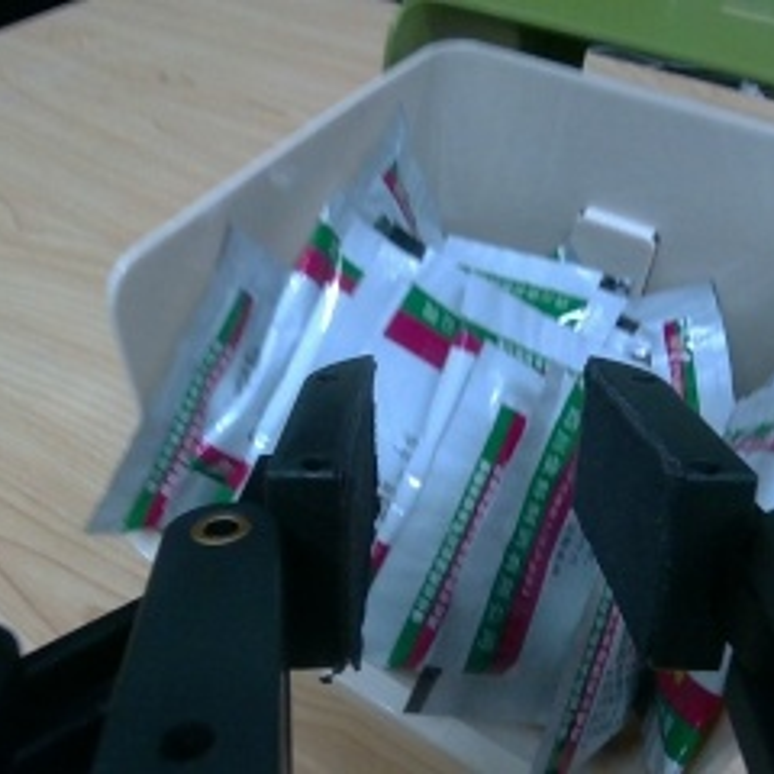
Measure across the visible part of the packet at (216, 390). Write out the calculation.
Actual span ≈ 6.4 cm
Edge pixels: (152, 528), (277, 263)
Apparent span = √((277 − 152)² + (528 − 263)²) = 293 px
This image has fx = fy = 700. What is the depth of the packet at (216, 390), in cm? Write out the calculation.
Distance = focal length × actual span / apparent span = 700 × 6.4 / 293 = 15.3 cm
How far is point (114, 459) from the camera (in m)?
0.240
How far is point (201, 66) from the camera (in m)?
0.452
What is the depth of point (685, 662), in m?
0.078
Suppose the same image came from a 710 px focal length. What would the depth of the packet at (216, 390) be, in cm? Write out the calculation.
Distance = focal length × actual span / apparent span = 710 × 6.4 / 293 = 15.5 cm
